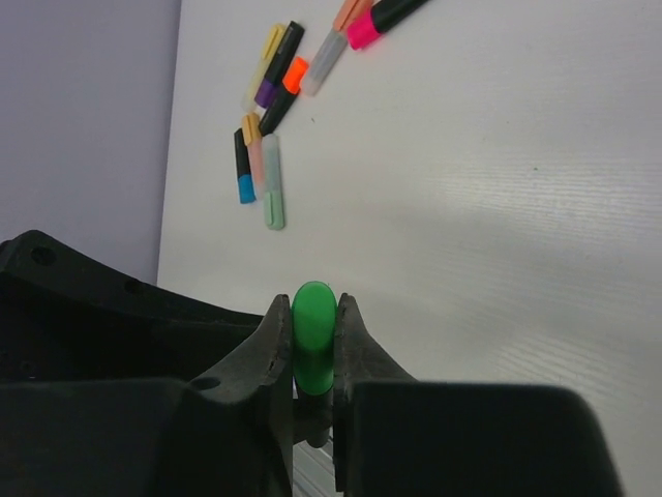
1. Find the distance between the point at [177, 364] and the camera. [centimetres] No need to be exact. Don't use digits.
Seventeen centimetres
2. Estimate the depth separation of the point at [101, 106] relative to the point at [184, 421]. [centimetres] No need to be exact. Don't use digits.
Sixty-seven centimetres
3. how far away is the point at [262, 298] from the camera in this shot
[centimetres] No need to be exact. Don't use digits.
Fifty-two centimetres
